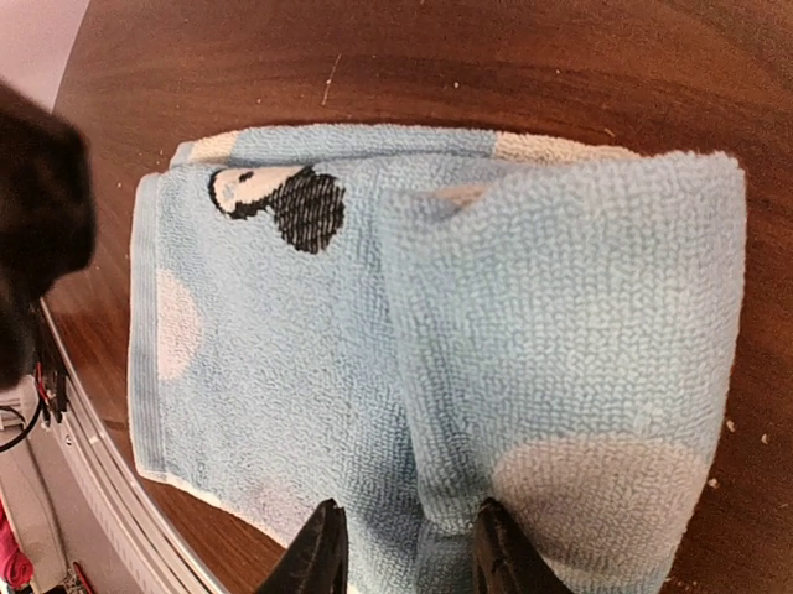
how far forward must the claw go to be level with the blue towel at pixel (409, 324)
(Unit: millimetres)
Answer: 5 mm.
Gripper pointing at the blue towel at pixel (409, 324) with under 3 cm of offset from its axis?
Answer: No.
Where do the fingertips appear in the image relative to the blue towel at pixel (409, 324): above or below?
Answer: Below.
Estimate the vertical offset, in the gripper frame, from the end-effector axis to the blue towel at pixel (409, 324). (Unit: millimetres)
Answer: Up by 51 mm.
